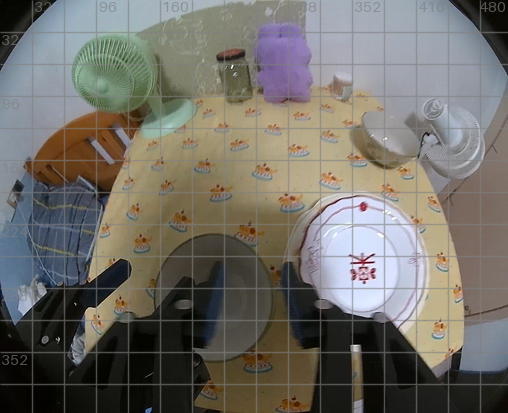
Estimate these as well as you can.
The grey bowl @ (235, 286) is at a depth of one hundred seventy-two millimetres.
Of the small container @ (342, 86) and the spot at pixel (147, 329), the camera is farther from the small container @ (342, 86).
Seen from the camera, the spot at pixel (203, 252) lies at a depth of one hundred eighty-nine millimetres.
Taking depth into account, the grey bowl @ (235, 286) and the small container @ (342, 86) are five hundred fifteen millimetres apart.
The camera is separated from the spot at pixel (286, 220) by two hundred eighty-four millimetres.
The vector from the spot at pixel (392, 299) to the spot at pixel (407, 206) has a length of one hundred seventy-nine millimetres.
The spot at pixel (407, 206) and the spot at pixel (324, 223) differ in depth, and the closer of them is the spot at pixel (324, 223).
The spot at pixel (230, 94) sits four hundred twenty-seven millimetres from the camera.
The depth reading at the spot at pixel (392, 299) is one hundred eighty-one millimetres.
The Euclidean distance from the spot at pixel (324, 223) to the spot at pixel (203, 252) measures one hundred forty millimetres.
